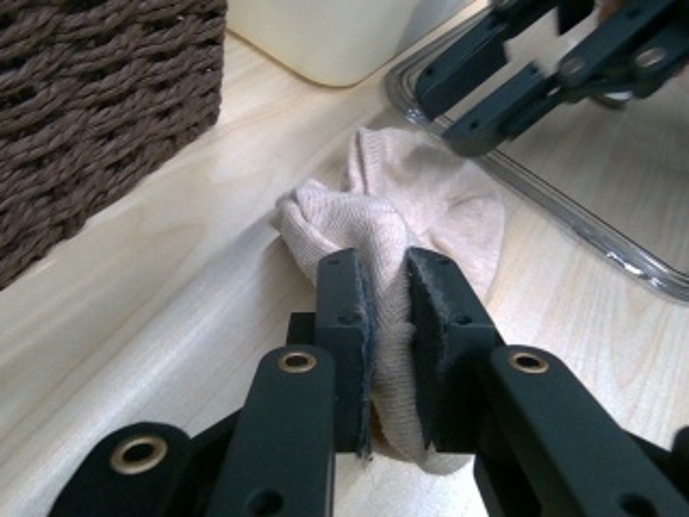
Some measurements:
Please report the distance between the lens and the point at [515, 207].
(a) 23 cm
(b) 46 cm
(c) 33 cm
(a)
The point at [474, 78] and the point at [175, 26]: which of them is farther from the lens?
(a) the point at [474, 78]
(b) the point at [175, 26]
(a)
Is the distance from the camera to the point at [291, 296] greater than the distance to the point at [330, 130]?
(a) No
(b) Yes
(a)
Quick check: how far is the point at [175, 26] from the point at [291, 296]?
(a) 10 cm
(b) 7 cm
(a)
